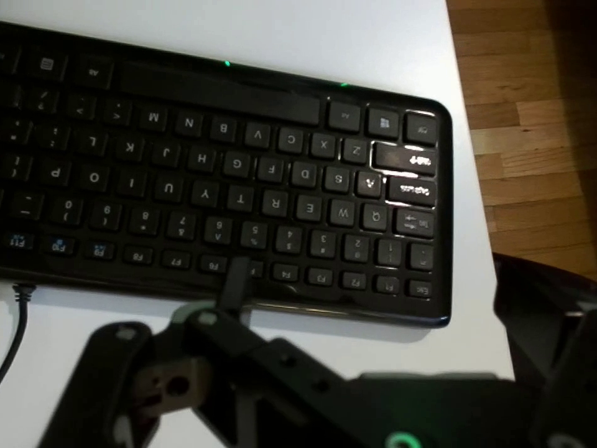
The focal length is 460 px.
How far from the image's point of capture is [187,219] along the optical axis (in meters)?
0.237

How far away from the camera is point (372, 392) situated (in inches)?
3.29

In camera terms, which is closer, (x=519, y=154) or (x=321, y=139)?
(x=321, y=139)

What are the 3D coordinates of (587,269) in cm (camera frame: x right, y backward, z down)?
(69.0, -111.0, 10.8)

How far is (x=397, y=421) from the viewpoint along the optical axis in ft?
0.244

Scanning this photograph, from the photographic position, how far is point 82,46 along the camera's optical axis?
9.79 inches

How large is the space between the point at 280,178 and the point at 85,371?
0.559ft

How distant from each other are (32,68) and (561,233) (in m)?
1.170

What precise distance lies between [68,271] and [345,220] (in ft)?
0.477

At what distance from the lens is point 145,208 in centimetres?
23.4

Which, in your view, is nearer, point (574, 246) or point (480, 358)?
point (480, 358)

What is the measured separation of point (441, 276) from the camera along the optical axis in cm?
25.8

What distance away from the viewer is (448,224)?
0.266m

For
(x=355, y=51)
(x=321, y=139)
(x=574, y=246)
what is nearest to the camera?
(x=321, y=139)

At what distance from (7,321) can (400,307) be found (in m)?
0.207

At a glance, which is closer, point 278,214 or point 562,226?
point 278,214

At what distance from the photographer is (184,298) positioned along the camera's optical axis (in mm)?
235

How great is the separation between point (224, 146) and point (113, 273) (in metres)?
0.089

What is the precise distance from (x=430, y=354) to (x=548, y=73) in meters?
1.163

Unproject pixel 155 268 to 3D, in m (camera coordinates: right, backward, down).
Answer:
(-0.074, -0.232, 0.023)

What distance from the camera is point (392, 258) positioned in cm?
25.2

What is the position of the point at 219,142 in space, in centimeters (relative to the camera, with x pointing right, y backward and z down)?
(-4.4, -25.0, -4.5)

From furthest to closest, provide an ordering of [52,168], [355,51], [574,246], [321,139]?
[574,246]
[355,51]
[321,139]
[52,168]
